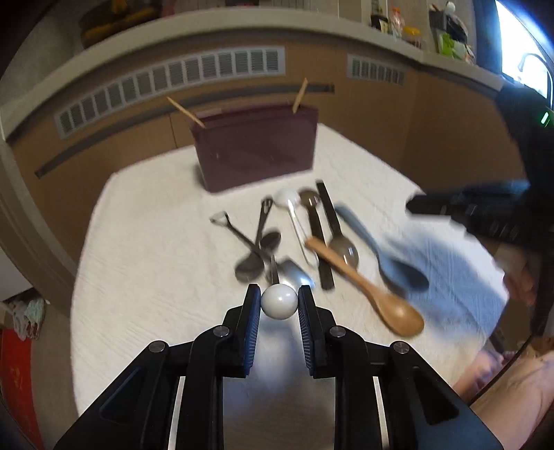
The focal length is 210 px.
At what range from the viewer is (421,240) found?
225mm

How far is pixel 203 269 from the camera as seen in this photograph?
205 millimetres

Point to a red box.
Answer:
(18, 381)

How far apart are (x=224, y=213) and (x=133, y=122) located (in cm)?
36.8

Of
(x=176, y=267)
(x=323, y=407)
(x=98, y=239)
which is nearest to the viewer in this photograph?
(x=323, y=407)

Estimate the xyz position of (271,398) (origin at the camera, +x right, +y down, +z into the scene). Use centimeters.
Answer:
(-0.5, 11.9, 12.1)

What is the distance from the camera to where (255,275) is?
19.8 centimetres

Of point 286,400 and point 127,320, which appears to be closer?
point 286,400

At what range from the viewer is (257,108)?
11.91 inches

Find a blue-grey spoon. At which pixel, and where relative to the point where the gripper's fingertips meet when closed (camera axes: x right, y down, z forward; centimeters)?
(385, 255), offset (11.8, -1.1, 8.1)

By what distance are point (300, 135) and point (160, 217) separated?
0.234 meters

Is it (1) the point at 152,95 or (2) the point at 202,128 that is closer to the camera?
(2) the point at 202,128

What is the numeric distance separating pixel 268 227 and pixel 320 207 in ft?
0.248

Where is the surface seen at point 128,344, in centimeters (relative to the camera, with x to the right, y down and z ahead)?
(-13.7, 10.2, 14.1)

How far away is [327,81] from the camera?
46.7 cm

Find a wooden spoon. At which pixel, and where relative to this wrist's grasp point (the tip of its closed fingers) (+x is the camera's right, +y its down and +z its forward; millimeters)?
[374,294], offset (88, 20, 43)

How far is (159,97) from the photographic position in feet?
1.144

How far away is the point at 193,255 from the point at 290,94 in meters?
0.475

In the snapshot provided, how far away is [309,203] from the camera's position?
0.275 m

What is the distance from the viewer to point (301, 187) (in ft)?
1.008
